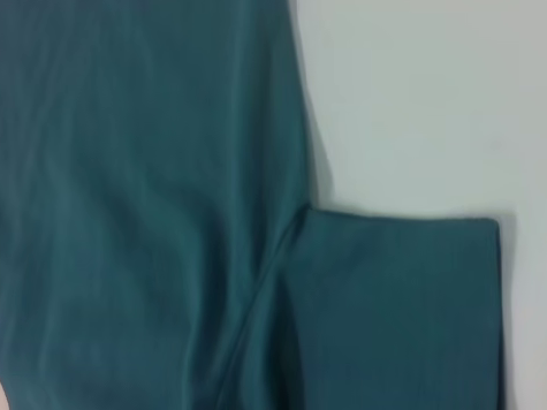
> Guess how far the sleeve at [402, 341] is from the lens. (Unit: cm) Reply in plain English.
The z-distance from the camera to the sleeve at [402, 341] is 25.1 cm.
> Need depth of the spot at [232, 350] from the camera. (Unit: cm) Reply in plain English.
Seen from the camera, the spot at [232, 350] lies at a depth of 28.2 cm.
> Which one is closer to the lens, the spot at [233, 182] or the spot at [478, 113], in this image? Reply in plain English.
Of the spot at [233, 182] and the spot at [478, 113], the camera is closer to the spot at [478, 113].
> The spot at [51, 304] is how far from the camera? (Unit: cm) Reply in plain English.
The camera depth at the spot at [51, 304] is 34.8 cm.
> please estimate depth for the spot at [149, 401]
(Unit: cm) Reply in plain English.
Measured from the camera, the spot at [149, 401] is 29.9 cm away.
